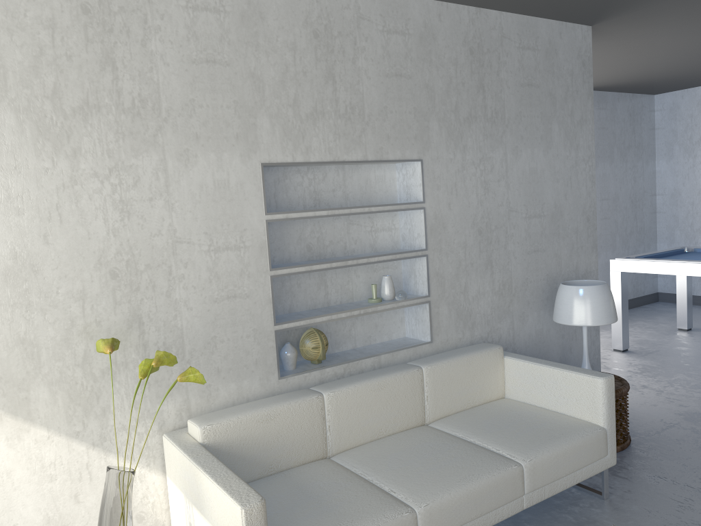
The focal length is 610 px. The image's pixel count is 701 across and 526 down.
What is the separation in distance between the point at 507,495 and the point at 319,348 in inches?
42.3

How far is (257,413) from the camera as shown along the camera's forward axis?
248 cm

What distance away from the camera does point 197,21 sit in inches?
98.6

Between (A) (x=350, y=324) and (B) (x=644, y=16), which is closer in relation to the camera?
(A) (x=350, y=324)

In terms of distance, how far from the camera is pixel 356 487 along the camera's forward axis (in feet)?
7.69

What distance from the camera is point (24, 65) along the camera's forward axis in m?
2.17

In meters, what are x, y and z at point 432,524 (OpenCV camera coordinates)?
(0.30, 0.95, 2.22)

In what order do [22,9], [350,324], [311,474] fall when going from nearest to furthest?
1. [22,9]
2. [311,474]
3. [350,324]

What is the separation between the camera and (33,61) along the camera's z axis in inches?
85.8

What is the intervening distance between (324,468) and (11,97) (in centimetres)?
185

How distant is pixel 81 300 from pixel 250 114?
1042mm

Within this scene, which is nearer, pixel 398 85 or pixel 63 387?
pixel 63 387

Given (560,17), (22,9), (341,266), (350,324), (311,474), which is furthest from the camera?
(560,17)

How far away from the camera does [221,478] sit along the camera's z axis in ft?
6.62

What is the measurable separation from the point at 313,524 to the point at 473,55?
8.36 feet

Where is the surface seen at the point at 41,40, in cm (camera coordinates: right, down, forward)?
(-112, -80, 219)

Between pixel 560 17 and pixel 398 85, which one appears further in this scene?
pixel 560 17

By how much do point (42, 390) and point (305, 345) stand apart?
117 centimetres

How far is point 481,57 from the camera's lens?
3.40 meters

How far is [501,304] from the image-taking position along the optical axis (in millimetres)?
3586

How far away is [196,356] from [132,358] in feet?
0.87

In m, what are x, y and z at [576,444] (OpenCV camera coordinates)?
(1.00, 0.80, 2.67)

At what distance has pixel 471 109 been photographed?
133 inches
